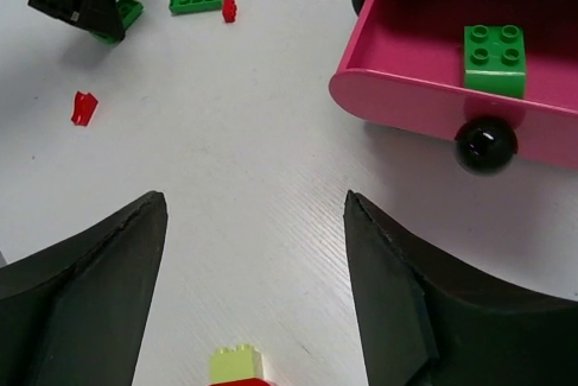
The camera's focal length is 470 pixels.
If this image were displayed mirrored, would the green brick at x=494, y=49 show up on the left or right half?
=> Left.
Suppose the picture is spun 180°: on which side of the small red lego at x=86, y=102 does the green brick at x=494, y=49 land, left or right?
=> Left.
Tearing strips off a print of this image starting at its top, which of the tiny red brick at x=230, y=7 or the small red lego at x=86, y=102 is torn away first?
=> The tiny red brick.
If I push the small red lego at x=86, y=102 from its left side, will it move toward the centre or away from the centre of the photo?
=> Toward the centre.
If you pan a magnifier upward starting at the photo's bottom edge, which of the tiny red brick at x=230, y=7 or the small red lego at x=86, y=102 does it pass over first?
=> The small red lego.
